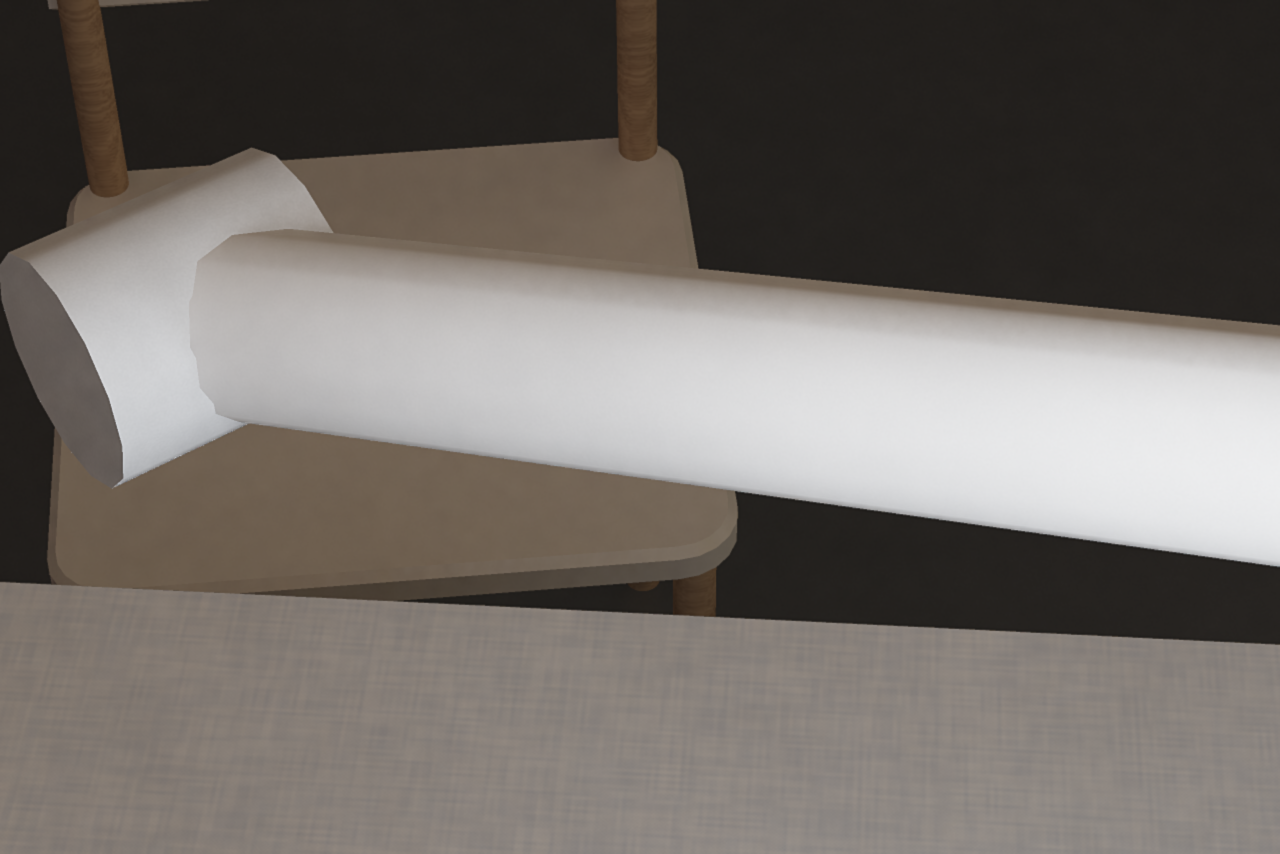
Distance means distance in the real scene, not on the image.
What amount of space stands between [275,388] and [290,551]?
112.0cm

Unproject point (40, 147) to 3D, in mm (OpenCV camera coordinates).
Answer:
(-577, -269, 2936)

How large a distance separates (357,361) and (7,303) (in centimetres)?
12.5

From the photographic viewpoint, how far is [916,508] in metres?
0.732

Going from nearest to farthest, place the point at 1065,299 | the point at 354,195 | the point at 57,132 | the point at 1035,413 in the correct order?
the point at 1035,413, the point at 354,195, the point at 1065,299, the point at 57,132

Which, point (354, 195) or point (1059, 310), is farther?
point (354, 195)

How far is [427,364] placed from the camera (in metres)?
0.787

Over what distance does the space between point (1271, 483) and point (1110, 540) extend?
0.175 ft

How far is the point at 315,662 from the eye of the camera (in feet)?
4.682

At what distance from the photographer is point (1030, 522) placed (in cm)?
71.7

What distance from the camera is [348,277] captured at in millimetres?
805

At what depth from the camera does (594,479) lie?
1.969 m

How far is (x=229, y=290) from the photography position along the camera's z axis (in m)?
0.821

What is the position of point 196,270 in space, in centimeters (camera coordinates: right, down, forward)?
(-12.1, -4.3, 83.0)

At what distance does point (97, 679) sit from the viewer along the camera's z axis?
142.1 cm

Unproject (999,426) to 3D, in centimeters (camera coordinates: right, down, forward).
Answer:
(8.3, 0.0, 70.5)

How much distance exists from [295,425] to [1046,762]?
0.636 meters

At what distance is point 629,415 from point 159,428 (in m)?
0.147

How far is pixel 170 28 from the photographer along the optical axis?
3.067 meters

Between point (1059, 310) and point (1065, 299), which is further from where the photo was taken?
point (1065, 299)

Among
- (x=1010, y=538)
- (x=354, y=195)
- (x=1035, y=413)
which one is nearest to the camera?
(x=1035, y=413)

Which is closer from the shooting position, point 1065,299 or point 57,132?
point 1065,299

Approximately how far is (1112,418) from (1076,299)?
210.1 cm
